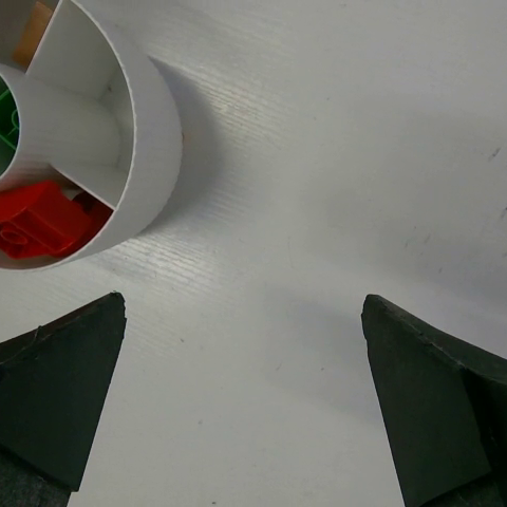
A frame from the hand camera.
Suppose someone nudged the green brick near (0, 114) closer to the gripper. In the camera's view, would it shift left or right?
[a] right [b] left
[a]
Compared with the red brick near (21, 220), does the green brick near (0, 114) have more room between it and the photo's bottom edge?
[a] no [b] yes
[b]
Looking at this photo's reflection in a mirror, which side of the picture is the red brick near (21, 220) on, left or right?
[a] left [b] right
[b]
